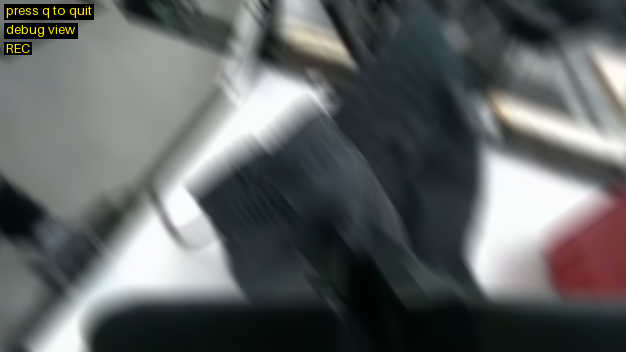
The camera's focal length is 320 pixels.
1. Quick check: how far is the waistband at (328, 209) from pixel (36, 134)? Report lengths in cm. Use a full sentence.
The segment joining the waistband at (328, 209) and pixel (36, 134) has a length of 177.5 centimetres.
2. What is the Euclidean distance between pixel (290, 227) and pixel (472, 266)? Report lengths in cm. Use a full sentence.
The Euclidean distance from pixel (290, 227) to pixel (472, 266) measures 38.5 centimetres.
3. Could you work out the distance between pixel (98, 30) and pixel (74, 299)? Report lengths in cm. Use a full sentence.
Measured point to point, pixel (98, 30) and pixel (74, 299) are 217.9 centimetres apart.
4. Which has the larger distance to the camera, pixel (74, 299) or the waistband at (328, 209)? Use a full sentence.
Of pixel (74, 299) and the waistband at (328, 209), the camera is farther from pixel (74, 299).
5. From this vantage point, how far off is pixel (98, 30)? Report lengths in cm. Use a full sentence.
Pixel (98, 30) is at a depth of 189.4 centimetres.
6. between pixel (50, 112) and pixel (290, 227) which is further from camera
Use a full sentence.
In this photo, of pixel (50, 112) and pixel (290, 227), the more distant one is pixel (50, 112).
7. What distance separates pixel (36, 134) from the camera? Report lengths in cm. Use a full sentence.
From the lens, pixel (36, 134) is about 136.6 centimetres away.
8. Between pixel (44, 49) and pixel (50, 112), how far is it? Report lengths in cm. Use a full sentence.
Pixel (50, 112) and pixel (44, 49) sit about 52.7 centimetres from each other.
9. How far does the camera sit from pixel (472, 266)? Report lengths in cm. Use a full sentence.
The range from the camera to pixel (472, 266) is 41.0 centimetres.
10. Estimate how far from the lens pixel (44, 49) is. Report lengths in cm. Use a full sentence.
From the lens, pixel (44, 49) is about 169.8 centimetres away.
